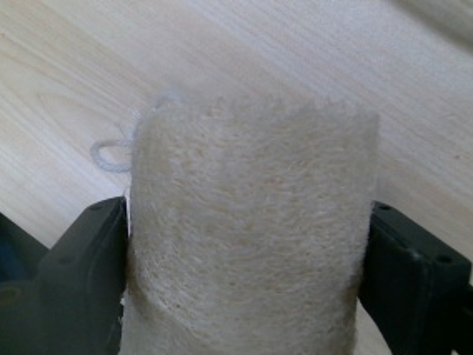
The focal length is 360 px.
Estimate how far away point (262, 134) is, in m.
0.07
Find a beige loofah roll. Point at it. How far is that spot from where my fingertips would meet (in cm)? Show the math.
Where the fingertips would meet: at (230, 227), depth ~ 11.2 cm
Beige loofah roll: at (253, 170), depth ~ 7.3 cm
Forward = object depth - fingertip depth = 7.3 - 11.2 = -3.9 cm
Right of the fingertips ~ 0.1 cm
Down from the fingertips ~ -1.4 cm
Total distance = sqrt(forward**2 + right**2 + down**2) = sqrt((-3.9)**2 + 0.1**2 + (-1.4)**2) = 4.1 cm
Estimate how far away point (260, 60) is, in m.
0.14
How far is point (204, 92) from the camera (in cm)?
15.4
